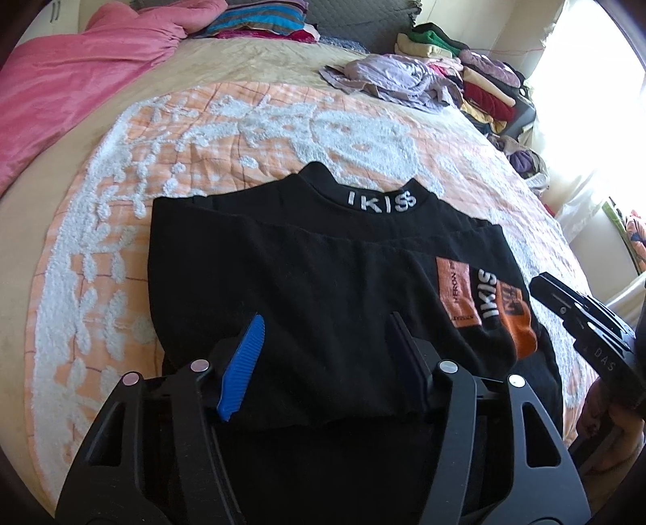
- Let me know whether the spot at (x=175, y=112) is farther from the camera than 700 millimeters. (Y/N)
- N
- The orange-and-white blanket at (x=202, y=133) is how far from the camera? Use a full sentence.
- The estimated depth of the orange-and-white blanket at (x=202, y=133) from the camera is 275 millimeters.
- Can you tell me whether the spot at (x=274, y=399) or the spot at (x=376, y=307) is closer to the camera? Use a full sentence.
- Of the spot at (x=274, y=399) and the spot at (x=376, y=307), the one in front from the camera's view is the spot at (x=274, y=399).
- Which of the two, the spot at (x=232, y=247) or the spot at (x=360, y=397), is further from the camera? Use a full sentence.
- For the spot at (x=232, y=247) versus the spot at (x=360, y=397), the deeper object is the spot at (x=232, y=247).
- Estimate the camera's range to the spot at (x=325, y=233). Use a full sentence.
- The spot at (x=325, y=233) appears at a camera distance of 206 millimeters.
